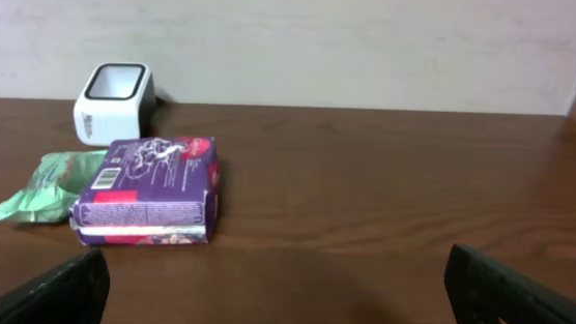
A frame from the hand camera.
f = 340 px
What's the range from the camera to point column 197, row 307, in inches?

I'd say 10.4 inches.

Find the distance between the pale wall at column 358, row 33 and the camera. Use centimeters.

Approximately 54.7 centimeters.

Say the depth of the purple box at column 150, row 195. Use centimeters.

It's 29.1 centimeters away.

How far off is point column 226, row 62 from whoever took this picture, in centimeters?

56.5 centimeters from the camera.

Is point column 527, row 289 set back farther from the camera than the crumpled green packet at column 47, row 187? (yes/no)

no

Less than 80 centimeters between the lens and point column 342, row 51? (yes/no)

yes

